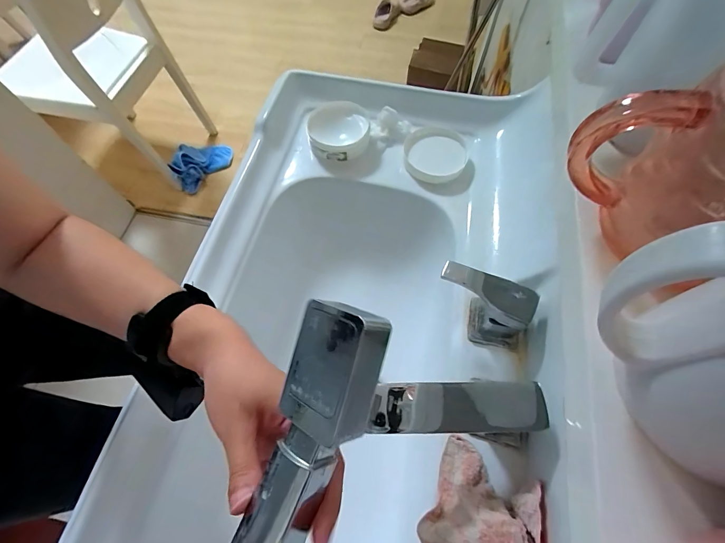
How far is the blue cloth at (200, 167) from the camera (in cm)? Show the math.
Opposite edges: (168, 164), (231, 164)
True span ≈ 27.7 cm
Span in pixels = 231 - 168 = 63 px
Focal length ≈ 330 px
Distance from the camera = focal length · true span / span in pixels = 330 · 27.7 / 63 = 145.1 cm
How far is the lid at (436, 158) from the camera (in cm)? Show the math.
Opposite edges: (403, 155), (468, 155)
True span ≈ 10.6 cm
Span in pixels = 468 - 403 = 65 px
Distance from the camera = focal length · true span / span in pixels = 330 · 10.6 / 65 = 53.8 cm
